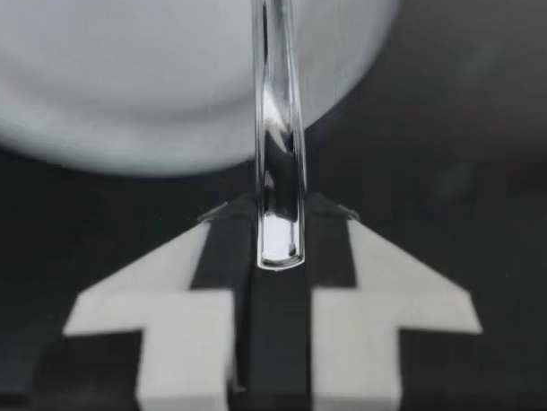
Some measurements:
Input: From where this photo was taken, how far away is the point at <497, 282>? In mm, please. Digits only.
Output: 319
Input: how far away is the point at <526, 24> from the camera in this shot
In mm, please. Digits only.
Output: 352
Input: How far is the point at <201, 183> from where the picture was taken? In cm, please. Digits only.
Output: 24.7
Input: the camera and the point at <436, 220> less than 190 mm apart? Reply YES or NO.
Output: NO
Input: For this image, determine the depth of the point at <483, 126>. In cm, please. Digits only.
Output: 32.7
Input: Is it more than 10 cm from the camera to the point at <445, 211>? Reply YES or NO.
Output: YES
